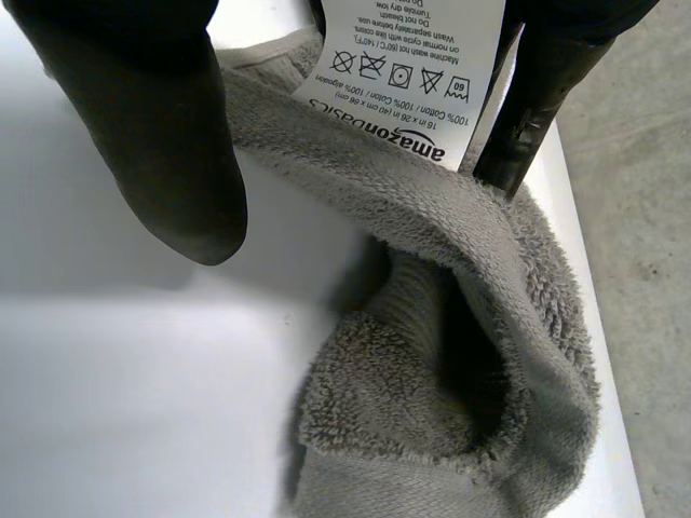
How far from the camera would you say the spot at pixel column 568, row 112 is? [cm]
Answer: 68.1 cm
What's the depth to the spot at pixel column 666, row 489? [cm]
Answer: 54.5 cm
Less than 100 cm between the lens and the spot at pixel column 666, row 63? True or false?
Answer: true
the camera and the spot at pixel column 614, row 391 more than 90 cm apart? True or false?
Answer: false
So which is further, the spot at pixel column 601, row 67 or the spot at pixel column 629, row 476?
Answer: the spot at pixel column 601, row 67
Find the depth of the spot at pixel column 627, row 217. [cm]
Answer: 61.0 cm
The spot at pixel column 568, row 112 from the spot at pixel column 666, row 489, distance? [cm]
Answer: 55.2 cm
